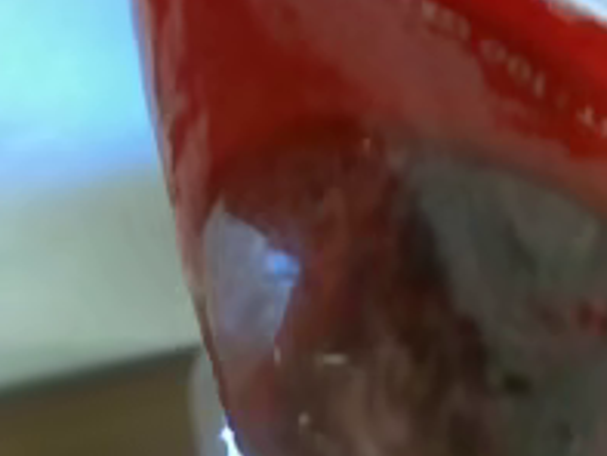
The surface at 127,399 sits 0.42 meters from the camera.
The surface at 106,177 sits 0.32 meters from the camera.
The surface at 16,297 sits 0.40 meters from the camera.
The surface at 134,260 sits 0.37 meters from the camera.
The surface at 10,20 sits 0.26 meters from the camera.
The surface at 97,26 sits 0.26 meters from the camera.
